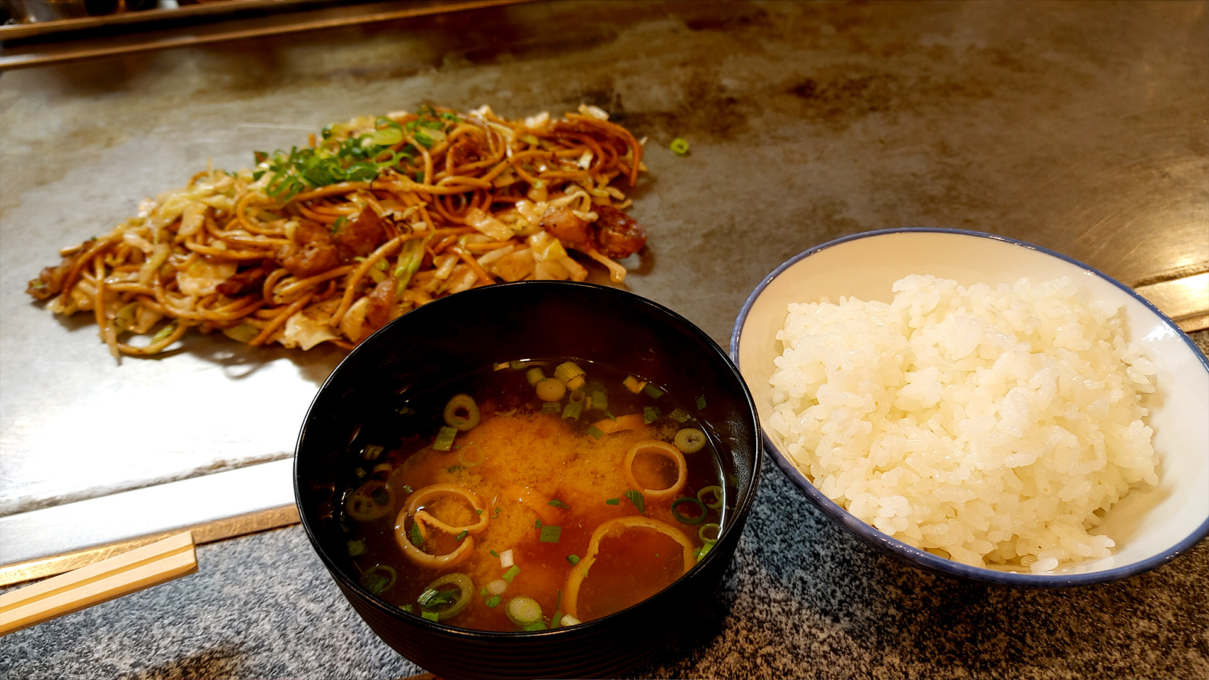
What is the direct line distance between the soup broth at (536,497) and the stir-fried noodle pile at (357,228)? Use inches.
About 6.8 inches.
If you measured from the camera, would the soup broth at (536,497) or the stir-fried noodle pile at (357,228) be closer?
The soup broth.
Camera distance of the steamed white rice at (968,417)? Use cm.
About 21.2 centimetres.
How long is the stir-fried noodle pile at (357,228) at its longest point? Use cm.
About 26.9 centimetres.
